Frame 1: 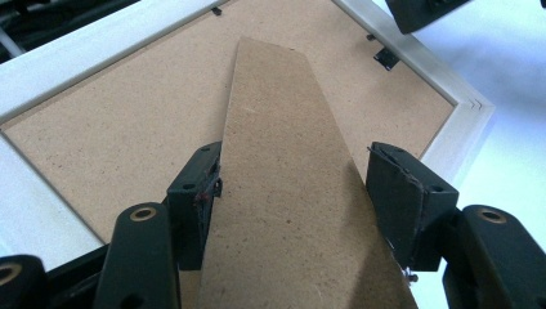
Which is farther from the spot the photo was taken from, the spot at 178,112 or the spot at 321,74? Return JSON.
{"value": "spot at 321,74"}

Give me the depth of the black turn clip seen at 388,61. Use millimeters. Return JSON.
{"value_mm": 228}

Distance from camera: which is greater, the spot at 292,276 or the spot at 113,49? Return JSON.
{"value": "spot at 113,49"}

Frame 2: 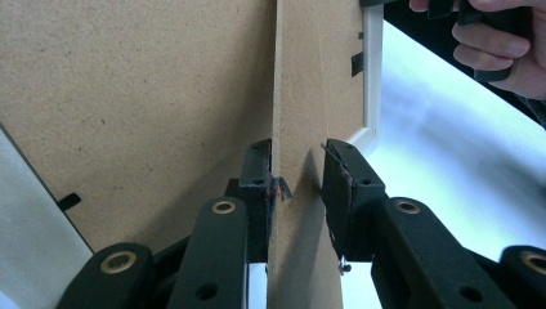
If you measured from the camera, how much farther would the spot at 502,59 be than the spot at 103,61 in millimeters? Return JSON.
{"value_mm": 126}

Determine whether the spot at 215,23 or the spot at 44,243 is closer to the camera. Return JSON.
{"value": "spot at 44,243"}

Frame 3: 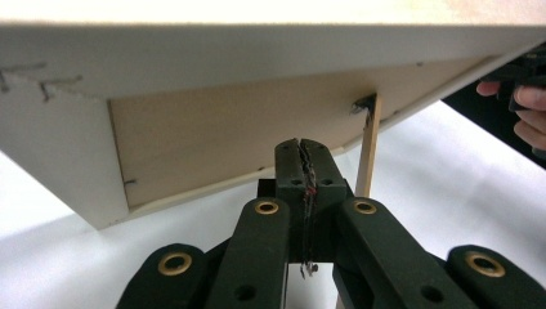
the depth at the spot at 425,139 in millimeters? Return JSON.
{"value_mm": 377}

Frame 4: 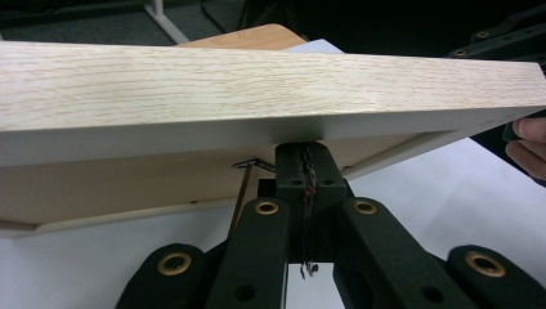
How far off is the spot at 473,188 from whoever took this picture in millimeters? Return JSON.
{"value_mm": 333}

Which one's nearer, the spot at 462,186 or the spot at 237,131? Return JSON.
{"value": "spot at 237,131"}

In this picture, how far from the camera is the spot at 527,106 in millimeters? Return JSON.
{"value_mm": 123}

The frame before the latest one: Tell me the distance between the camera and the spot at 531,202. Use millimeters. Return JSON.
{"value_mm": 342}

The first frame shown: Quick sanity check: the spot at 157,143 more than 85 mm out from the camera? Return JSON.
{"value": true}

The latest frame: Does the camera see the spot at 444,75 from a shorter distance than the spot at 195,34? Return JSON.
{"value": true}

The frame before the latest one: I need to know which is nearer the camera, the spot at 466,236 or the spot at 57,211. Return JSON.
{"value": "spot at 57,211"}

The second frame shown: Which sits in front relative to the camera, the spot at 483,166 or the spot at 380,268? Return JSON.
{"value": "spot at 380,268"}

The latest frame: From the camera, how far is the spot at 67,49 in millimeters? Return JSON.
{"value_mm": 64}

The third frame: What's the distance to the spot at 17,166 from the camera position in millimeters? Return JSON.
{"value_mm": 213}

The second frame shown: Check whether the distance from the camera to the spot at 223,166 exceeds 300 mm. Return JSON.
{"value": false}

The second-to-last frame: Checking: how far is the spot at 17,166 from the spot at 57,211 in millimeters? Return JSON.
{"value_mm": 54}

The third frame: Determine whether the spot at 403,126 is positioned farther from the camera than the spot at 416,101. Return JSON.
{"value": true}

